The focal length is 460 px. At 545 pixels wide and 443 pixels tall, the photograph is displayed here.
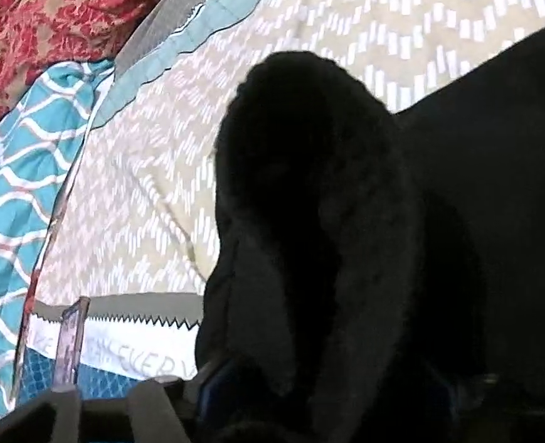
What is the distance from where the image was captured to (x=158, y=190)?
0.34 m

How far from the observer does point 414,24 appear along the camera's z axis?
8.57 inches

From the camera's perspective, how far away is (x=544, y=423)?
0.07 m

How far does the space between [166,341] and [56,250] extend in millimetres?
363

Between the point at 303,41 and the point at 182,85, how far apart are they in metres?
0.17

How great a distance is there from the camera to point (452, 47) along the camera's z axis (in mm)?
193

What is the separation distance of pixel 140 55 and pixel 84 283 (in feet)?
1.11

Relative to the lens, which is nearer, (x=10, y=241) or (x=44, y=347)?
(x=44, y=347)

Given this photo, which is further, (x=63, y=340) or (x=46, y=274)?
(x=46, y=274)

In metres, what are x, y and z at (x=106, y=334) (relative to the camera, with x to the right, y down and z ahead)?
(-0.125, 0.082, 0.327)

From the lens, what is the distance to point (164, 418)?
0.08 metres

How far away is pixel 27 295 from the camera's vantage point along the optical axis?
0.58 metres

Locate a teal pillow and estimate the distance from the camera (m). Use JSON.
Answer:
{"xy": [5, 234], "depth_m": 0.611}

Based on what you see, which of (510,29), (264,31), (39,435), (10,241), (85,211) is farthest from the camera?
(10,241)

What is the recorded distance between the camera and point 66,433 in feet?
0.24

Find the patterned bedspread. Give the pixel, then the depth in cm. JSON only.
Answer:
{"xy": [337, 15], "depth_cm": 27.1}

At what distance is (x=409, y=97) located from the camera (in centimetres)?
20.1

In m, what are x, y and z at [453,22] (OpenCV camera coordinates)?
(0.085, -0.098, 0.199)

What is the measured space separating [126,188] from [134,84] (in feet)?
0.75
